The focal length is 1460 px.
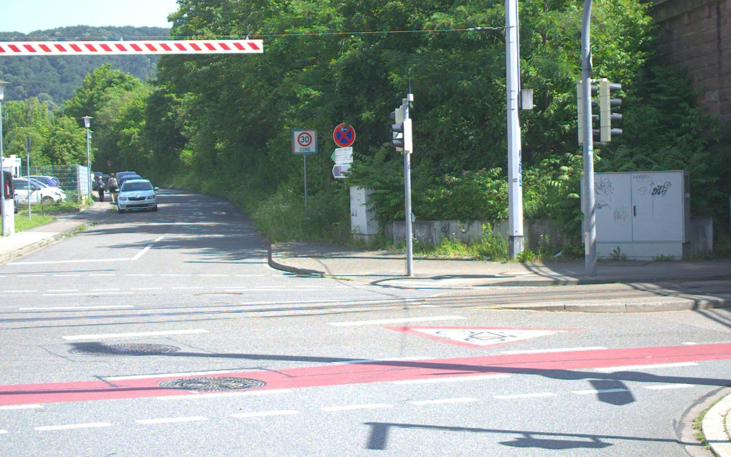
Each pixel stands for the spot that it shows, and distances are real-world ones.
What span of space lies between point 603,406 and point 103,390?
12.9 ft

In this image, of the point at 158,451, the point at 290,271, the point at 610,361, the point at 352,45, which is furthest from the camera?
the point at 352,45

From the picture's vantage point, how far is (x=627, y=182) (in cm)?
2911

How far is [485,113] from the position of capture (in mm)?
32464

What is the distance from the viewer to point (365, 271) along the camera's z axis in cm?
2828

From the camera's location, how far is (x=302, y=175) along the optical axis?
55.2 meters

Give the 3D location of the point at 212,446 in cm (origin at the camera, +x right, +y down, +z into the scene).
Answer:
(-96, 135, 916)

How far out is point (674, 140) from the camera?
105ft

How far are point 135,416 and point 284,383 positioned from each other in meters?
2.05

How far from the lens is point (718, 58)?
105 feet

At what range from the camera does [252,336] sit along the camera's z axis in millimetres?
15205

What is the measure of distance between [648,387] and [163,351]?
474cm

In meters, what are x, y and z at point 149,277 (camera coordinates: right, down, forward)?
(-4.06, 0.91, 27.38)

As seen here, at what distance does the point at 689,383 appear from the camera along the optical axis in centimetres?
1233

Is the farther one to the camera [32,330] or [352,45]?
[352,45]

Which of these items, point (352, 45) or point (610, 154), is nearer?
point (610, 154)

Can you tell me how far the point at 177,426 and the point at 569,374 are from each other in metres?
4.14

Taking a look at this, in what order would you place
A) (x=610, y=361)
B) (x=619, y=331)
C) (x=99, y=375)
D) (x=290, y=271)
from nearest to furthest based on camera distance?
1. (x=99, y=375)
2. (x=610, y=361)
3. (x=619, y=331)
4. (x=290, y=271)

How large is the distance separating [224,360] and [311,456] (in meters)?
4.67

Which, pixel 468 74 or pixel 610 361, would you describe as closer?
pixel 610 361

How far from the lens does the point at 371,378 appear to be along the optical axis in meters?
12.3

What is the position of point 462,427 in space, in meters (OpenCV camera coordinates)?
(0.66, 1.34, 9.90)

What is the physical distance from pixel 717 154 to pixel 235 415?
21408 mm
